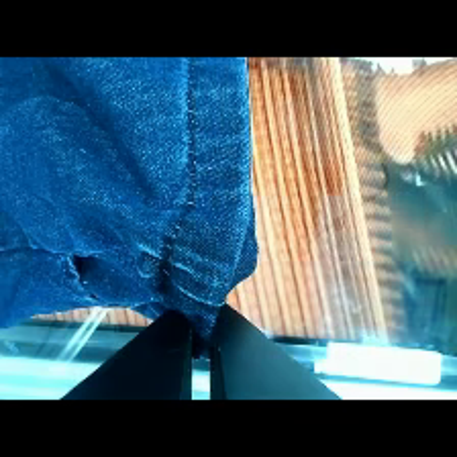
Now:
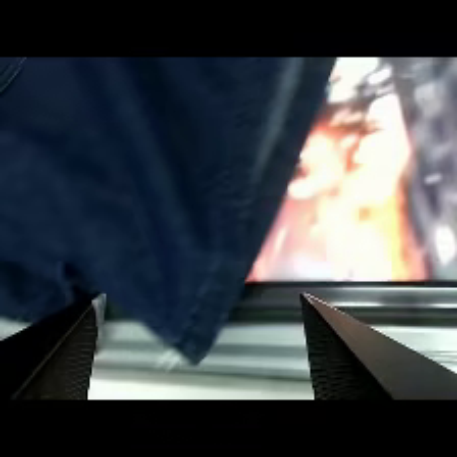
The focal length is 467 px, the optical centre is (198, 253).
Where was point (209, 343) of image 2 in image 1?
on the gripper
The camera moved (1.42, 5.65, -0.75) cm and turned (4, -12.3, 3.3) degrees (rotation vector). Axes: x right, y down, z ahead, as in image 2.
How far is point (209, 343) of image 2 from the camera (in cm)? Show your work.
Match in image 1: it moves with the camera, so can't triangulate
Depth: about 17.6 cm
